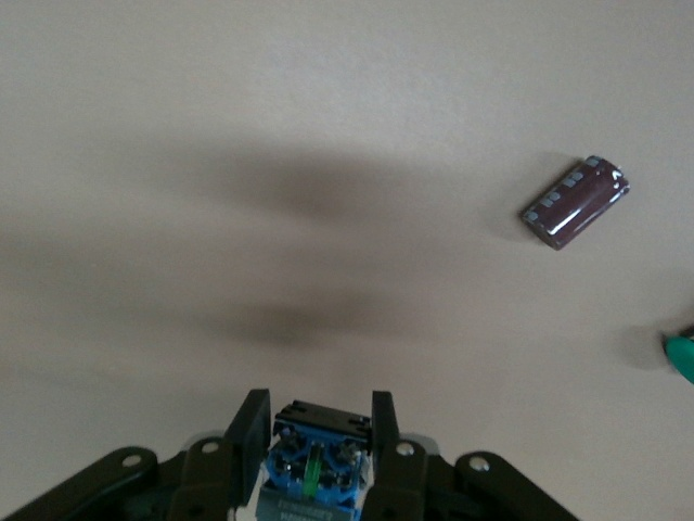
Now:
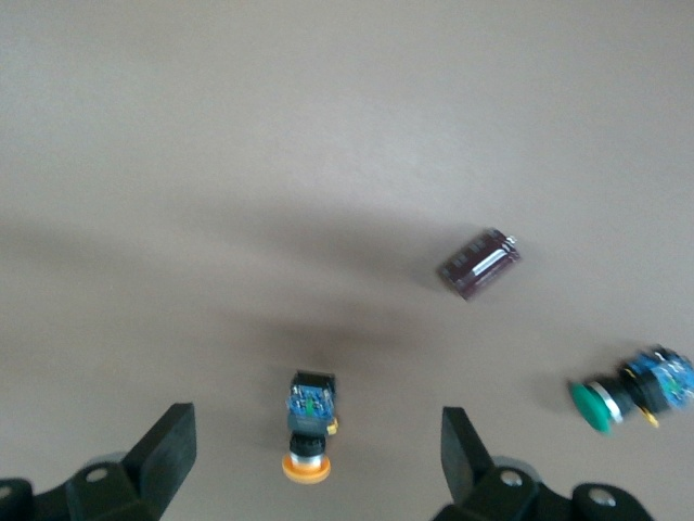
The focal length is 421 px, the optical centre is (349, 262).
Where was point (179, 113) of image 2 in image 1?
[159, 13]
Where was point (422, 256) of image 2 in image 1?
[497, 197]
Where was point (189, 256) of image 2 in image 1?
[193, 216]
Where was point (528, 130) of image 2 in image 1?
[641, 19]
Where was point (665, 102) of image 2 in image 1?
out of view
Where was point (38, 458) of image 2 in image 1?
[28, 474]
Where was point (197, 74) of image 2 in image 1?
out of view
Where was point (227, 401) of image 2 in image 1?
hidden
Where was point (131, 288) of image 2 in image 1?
[119, 262]
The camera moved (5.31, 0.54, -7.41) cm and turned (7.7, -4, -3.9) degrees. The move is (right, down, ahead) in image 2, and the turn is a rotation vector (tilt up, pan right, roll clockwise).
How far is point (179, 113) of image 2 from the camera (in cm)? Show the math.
Same point in image 1: (159, 13)
Lens distortion: small
Without the rotation = (159, 13) rotated by (-7.7, 4, 3.9) degrees = (218, 79)
Disparity in x = 218 - 179 = 39 px
Pixels from centre = 218 - 349 = -131 px
Depth = (focal length * move right - pixels from centre * move ahead) / disparity = (421 * 5.31 - (-131) * (-7.41)) / 39 = (2235.51 - 970.71) / 39 = 1264.8 / 39 = 32.4 cm
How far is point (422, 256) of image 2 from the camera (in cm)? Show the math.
Same point in image 1: (497, 197)
Lens distortion: small
Without the rotation = (497, 197) rotated by (-7.7, 4, 3.9) degrees = (531, 264)
Disparity in x = 531 - 422 = 109 px
Pixels from centre = 531 - 349 = 182 px
Depth = (focal length * move right - pixels from centre * move ahead) / disparity = (421 * 5.31 - 182 * (-7.41)) / 109 = (2235.51 - (-1348.62)) / 109 = 3584.13 / 109 = 32.9 cm
